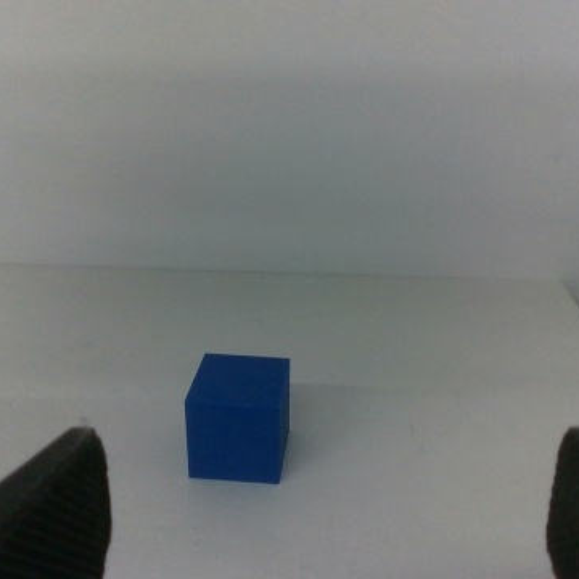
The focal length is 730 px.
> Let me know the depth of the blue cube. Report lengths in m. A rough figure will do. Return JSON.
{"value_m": 0.38}
